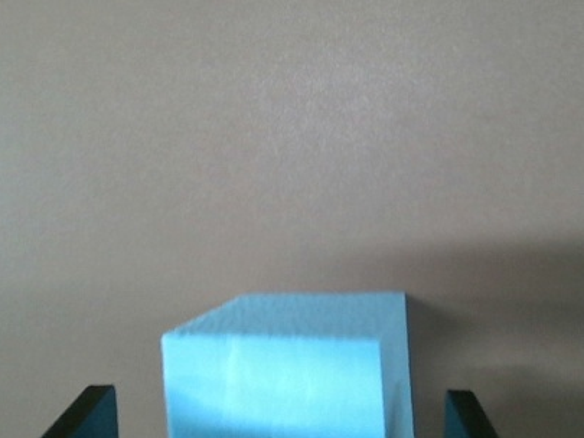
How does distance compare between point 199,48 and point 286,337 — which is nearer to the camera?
point 286,337

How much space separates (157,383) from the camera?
0.219 m

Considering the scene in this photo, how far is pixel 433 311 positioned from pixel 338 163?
0.198 feet

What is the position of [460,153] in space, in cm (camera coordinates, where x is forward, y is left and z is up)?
(18.3, -5.6, 2.2)

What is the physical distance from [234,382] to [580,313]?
0.114m

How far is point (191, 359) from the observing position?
13.7cm

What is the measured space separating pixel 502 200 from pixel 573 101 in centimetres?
3.9

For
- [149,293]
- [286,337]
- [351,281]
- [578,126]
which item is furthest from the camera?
[149,293]

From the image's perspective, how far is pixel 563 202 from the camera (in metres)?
0.174

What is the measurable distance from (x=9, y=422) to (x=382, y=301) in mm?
167

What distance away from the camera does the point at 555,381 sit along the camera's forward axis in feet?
0.585

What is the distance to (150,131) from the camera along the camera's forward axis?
0.701ft

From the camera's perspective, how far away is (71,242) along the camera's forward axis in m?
0.226

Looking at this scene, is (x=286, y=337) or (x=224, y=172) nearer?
(x=286, y=337)

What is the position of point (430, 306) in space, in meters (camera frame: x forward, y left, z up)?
(0.188, -0.047, -0.030)

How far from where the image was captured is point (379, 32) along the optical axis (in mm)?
188

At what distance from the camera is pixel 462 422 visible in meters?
0.129

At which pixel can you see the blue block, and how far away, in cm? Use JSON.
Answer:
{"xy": [286, 427], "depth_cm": 13.1}
